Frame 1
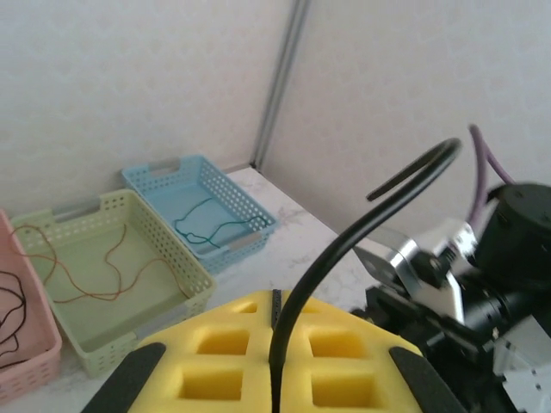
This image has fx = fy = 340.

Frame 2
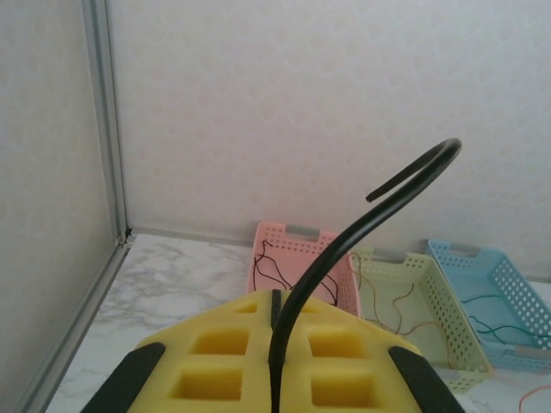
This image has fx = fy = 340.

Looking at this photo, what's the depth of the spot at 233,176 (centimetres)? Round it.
about 76 cm
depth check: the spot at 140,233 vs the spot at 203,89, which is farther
the spot at 140,233
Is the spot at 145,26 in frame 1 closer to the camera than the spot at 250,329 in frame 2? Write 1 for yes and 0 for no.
0
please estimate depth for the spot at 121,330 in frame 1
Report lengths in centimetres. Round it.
about 52 cm
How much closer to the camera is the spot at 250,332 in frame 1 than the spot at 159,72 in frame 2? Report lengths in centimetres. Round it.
56 cm
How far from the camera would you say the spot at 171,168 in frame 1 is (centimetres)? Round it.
about 79 cm
